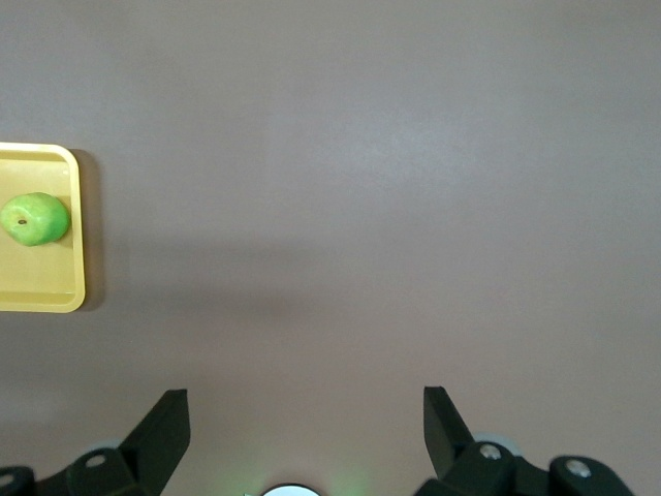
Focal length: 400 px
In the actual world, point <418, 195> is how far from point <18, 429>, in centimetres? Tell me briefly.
Around 81.0 centimeters, point to point.

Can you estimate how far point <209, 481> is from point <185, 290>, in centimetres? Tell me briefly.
About 35.7 centimeters.

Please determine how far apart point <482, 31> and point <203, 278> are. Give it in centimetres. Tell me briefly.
The distance is about 58.3 centimeters.

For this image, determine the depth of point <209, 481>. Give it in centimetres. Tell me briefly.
About 72.1 centimeters from the camera.

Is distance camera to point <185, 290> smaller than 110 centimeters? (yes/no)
yes

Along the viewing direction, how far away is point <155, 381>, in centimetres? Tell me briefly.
About 69.1 centimeters.

